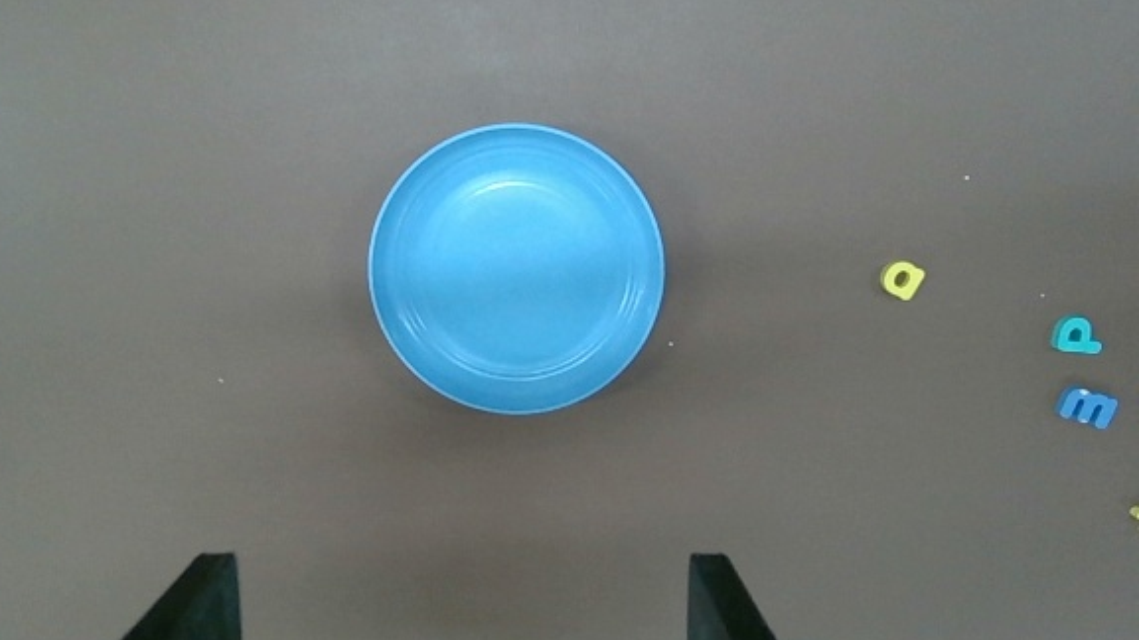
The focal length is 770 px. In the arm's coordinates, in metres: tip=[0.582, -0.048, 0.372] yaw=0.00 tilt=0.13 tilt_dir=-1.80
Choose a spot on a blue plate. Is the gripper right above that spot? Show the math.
Blue plate: pixel (518, 257)
Spot straight below the gripper: (513, 254)
Offset right in the image ~ 0.003 m
Offset up in the image ~ -0.002 m
Image right, in the arm's axes = (cos(yaw), sin(yaw)) = (cos(0.00), sin(0.00)) = (1.000, 0.000)
Image up, in the arm's axes = (-sin(yaw), cos(yaw)) = (0.000, 1.000)
Move = offset right * image right + offset up * image up = 0.003 * (1.000, 0.000) + (-0.002) * (0.000, 1.000) = (0.003, -0.002) m
New position = tip + move = (0.582, -0.048) + (0.003, -0.002) = (0.585, -0.050) m
Length of the move = sqrt(0.003**2 + (-0.002)**2) = 0.004 m
Lined up (within 0.02 m)? 0.004 < 0.02, so yes
